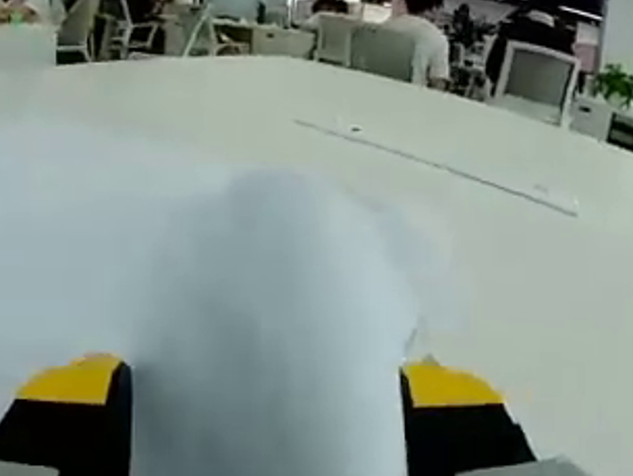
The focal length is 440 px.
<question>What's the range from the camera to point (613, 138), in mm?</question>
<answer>3087 mm.</answer>
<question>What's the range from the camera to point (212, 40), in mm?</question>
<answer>2948 mm.</answer>
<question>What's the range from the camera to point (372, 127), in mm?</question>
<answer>478 mm.</answer>
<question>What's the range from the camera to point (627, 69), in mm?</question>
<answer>4033 mm.</answer>
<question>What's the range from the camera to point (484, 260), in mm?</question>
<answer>237 mm.</answer>
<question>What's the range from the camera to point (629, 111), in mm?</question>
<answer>2487 mm.</answer>
